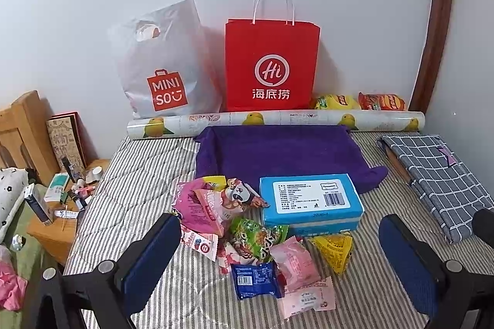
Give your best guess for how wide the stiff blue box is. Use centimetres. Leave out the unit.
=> 9.9
